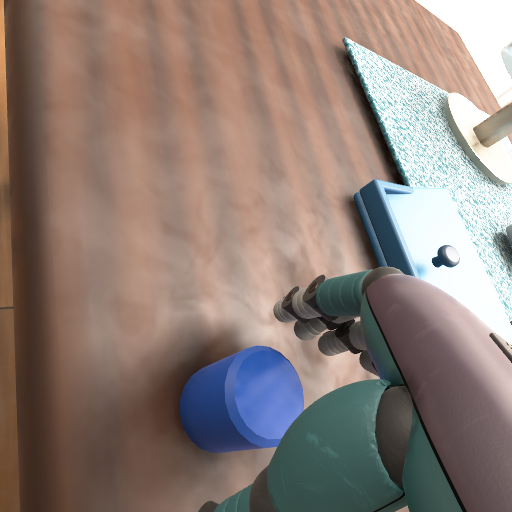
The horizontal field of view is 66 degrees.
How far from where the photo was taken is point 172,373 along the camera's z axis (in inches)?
8.01

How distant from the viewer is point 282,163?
33.5 centimetres

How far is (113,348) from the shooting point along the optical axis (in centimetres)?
19.2

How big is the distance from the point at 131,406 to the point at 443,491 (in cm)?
15.1

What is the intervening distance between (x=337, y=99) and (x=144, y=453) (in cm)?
40.3

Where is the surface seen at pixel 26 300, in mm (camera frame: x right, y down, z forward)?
(-112, 22, 193)

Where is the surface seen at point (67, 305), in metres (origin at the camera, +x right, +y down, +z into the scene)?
(-0.091, 0.024, 0.191)

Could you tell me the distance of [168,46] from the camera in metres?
0.313

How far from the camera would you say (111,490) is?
0.548ft

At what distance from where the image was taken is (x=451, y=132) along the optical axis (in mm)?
576

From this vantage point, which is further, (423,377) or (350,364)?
(350,364)

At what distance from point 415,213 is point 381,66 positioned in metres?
0.260

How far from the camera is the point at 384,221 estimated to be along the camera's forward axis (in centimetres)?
34.5

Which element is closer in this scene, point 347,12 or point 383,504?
point 383,504

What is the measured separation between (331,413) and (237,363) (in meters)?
0.082

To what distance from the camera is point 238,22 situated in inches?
15.42

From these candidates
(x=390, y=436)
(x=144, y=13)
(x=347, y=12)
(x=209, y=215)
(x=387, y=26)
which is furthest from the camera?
(x=387, y=26)

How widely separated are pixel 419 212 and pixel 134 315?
0.949 feet

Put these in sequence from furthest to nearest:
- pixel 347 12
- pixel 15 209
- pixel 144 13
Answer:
pixel 347 12
pixel 144 13
pixel 15 209

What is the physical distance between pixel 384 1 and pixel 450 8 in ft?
3.068

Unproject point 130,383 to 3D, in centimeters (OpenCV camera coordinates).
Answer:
(-6.0, 6.1, 19.0)

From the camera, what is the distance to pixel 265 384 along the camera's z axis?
0.576 feet

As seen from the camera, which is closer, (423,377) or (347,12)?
(423,377)
